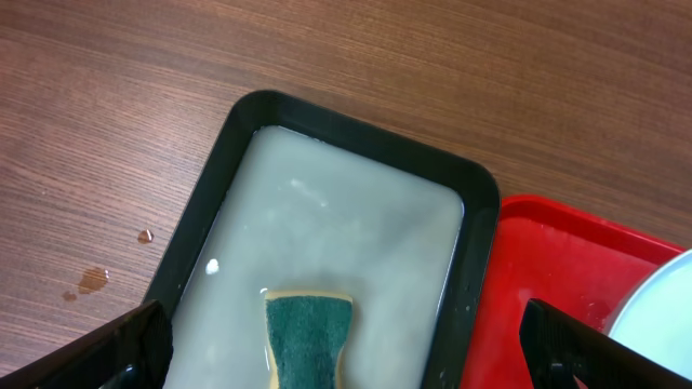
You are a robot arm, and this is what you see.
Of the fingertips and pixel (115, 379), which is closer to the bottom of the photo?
pixel (115, 379)
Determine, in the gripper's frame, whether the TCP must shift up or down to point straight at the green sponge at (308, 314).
down
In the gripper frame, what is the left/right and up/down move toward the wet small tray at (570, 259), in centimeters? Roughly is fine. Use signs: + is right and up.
17, -9
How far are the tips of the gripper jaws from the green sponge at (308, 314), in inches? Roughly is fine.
5
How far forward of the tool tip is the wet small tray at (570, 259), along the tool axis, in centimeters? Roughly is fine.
15
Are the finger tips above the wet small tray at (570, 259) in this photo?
no
